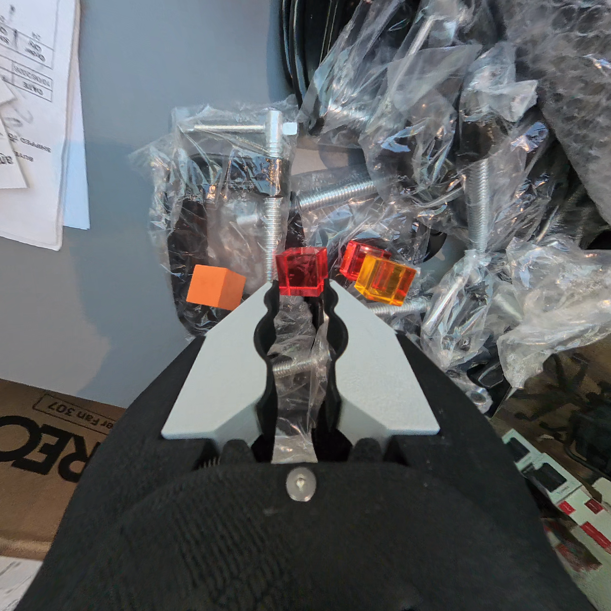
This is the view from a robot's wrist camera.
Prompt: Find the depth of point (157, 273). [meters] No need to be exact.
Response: Around 0.19 m.

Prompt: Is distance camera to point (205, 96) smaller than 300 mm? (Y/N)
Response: Y

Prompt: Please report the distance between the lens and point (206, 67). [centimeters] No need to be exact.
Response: Its depth is about 15 cm.

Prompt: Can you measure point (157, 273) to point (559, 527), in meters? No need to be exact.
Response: Just about 3.04 m.

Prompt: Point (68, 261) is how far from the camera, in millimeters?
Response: Depth: 174 mm.

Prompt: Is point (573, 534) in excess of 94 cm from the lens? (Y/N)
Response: Y

